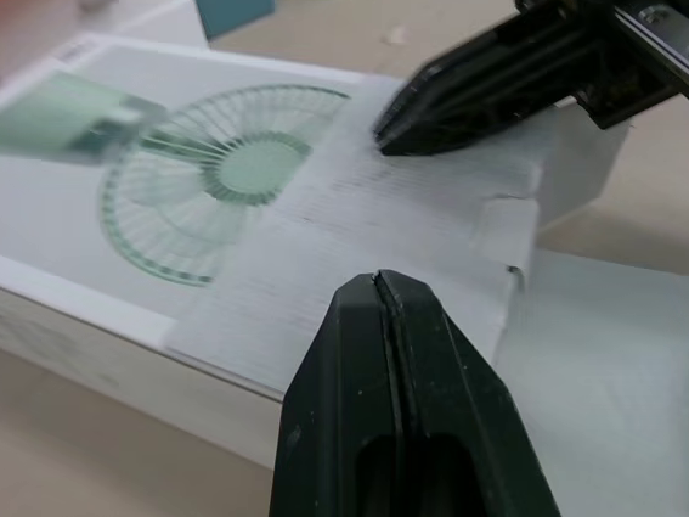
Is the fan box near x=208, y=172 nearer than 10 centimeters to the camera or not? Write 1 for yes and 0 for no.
0
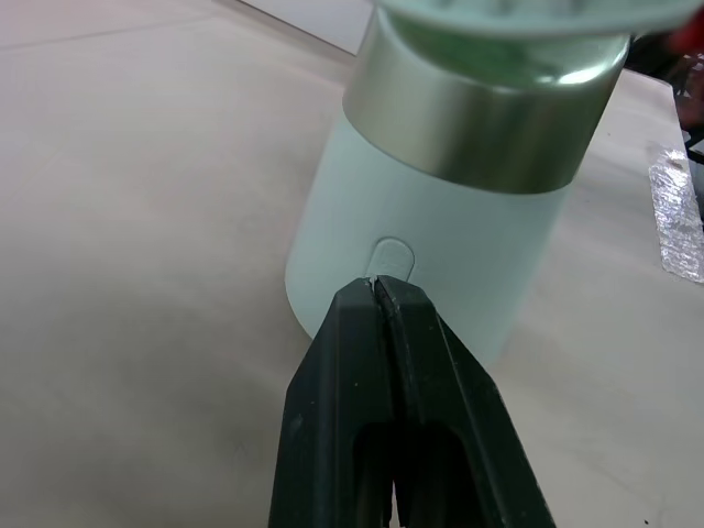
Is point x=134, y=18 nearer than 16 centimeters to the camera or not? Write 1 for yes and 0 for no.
0
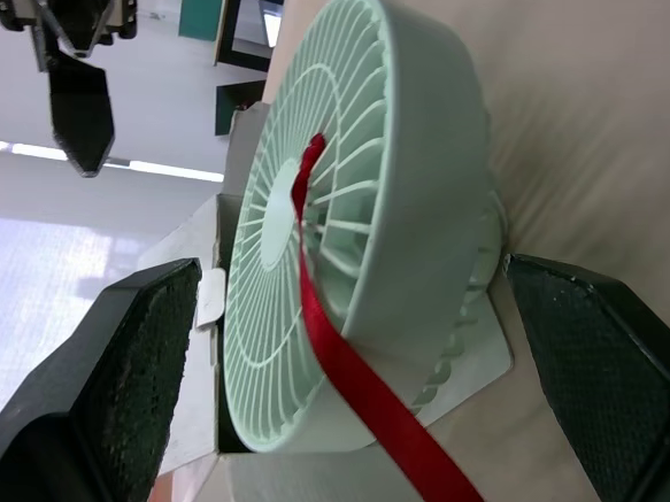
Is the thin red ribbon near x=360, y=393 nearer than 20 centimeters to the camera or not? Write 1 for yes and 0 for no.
1
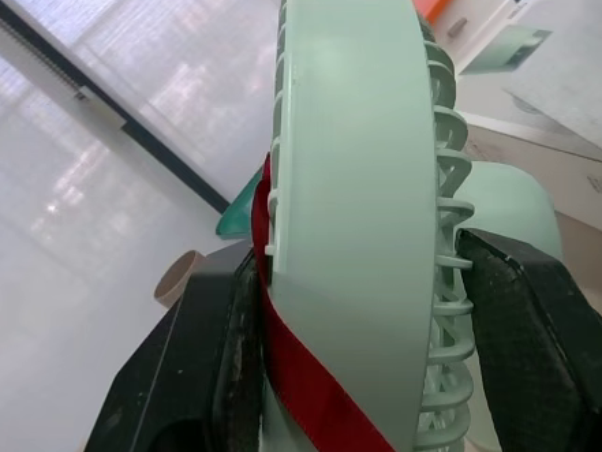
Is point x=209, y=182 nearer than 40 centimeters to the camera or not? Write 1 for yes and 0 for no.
0
